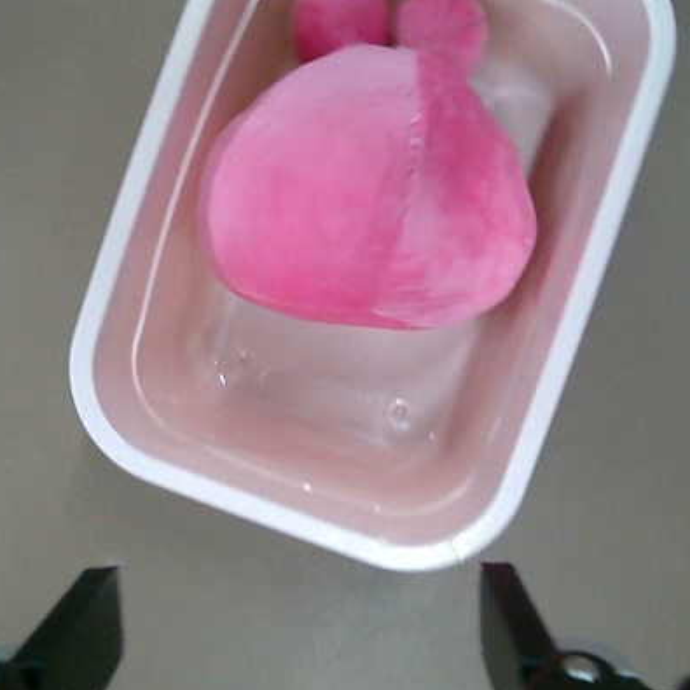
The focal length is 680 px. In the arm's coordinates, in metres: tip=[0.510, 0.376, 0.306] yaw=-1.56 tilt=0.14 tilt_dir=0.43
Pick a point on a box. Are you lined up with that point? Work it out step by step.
Box: at (385, 448)
Where the gripper would land: (350, 429)
Error right in the picture ~ 0.024 m
Error up in the picture ~ -0.013 m
Picture right, in the arm's axes = (cos(yaw), sin(yaw)) = (cos(-1.56), sin(-1.56)) = (0.011, -1.000)
Picture up, in the arm's axes = (-sin(yaw), cos(yaw)) = (1.000, 0.011)
Move = error right * picture right + error up * picture up = 0.024 * (0.011, -1.000) + (-0.013) * (1.000, 0.011) = (-0.013, -0.024) m
Goal = tip + move = (0.510, 0.376) + (-0.013, -0.024) = (0.497, 0.352) m
Distance to move = sqrt((-0.013)**2 + (-0.024)**2) = 0.027 m
Lined up (within 0.02 m)? 0.027 >= 0.02, so no
